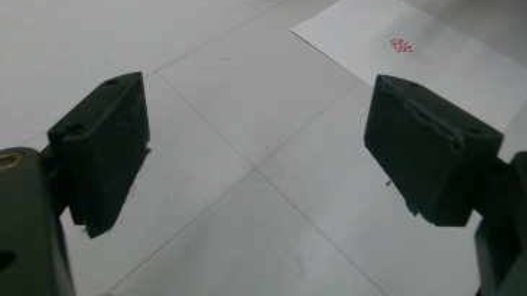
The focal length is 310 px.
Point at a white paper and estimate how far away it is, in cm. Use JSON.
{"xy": [373, 32], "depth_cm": 23.9}
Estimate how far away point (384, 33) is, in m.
0.239
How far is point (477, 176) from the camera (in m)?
0.066
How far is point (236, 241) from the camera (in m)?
0.144
